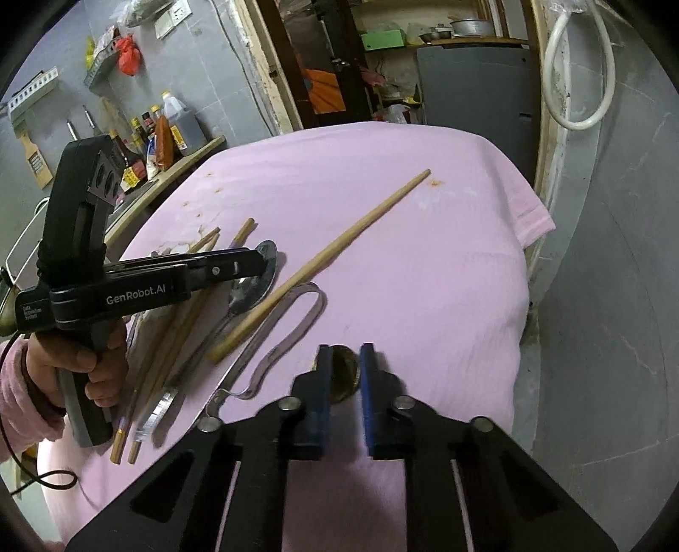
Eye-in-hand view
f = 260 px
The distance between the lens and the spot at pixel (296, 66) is 0.565 meters.
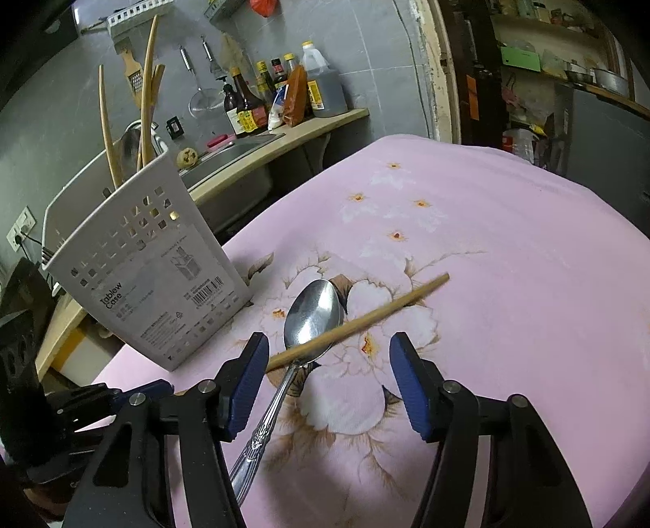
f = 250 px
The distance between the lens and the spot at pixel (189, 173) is 0.720 meters.
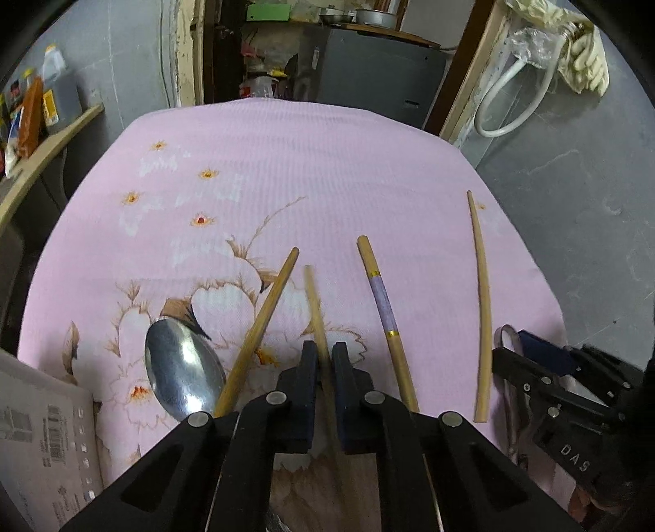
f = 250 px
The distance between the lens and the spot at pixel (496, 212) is 0.237 meters.
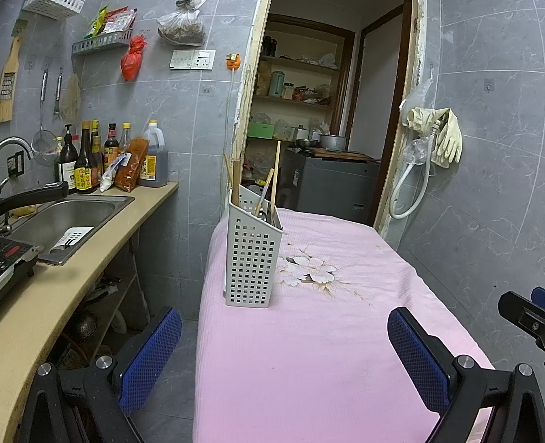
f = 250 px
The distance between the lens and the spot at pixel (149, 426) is 0.612 meters.
